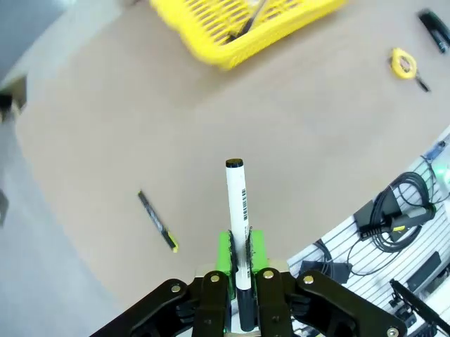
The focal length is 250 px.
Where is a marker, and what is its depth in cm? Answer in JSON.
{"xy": [164, 232], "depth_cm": 46.8}
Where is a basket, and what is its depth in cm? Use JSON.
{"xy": [195, 29], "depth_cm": 25.0}
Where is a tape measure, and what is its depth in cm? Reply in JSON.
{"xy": [403, 64], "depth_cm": 39.8}
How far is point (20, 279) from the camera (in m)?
0.854
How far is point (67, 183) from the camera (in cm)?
46.9
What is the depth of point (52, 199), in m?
0.476
